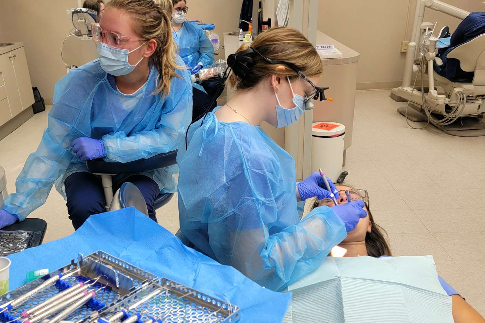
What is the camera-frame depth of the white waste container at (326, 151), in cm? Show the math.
Opposite edges: (337, 122), (334, 182)
True span across the view ≈ 39.4 cm
Span in the image = √((337 - 334)² + (182 - 122)²) = 60 px
Focal length ≈ 470 px
Depth = focal length · true span / span in the image = 470 · 39.4 / 60 = 308.6 cm
